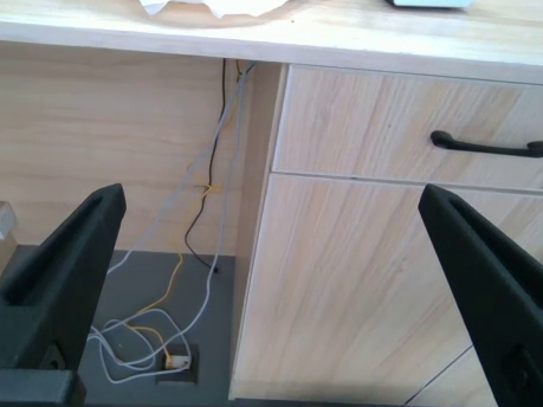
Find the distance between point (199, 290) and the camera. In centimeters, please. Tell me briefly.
The z-distance from the camera to point (199, 290) is 121.6 centimeters.
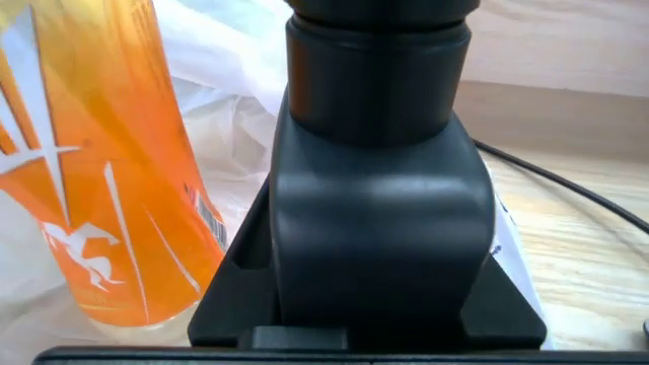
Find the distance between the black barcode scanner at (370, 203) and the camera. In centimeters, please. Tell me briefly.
The z-distance from the camera to the black barcode scanner at (370, 203) is 5.4 centimeters.
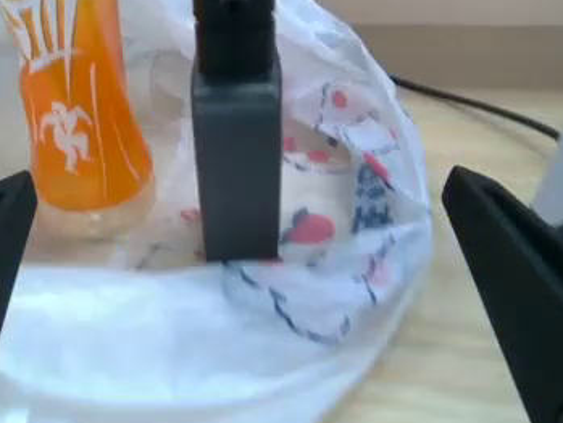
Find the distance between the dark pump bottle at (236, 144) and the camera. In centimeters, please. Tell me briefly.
The z-distance from the camera to the dark pump bottle at (236, 144) is 21.0 centimeters.
